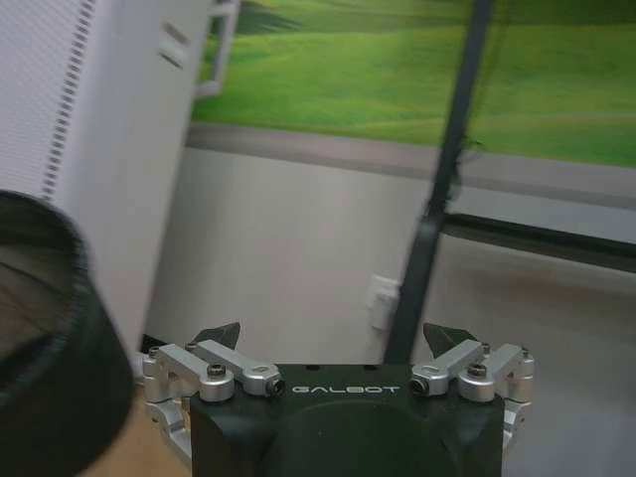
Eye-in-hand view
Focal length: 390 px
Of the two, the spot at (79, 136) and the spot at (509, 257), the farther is the spot at (509, 257).
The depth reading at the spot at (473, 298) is 0.896 m.
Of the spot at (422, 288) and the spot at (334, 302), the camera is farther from the spot at (334, 302).
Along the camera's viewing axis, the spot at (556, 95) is 0.853 m out.
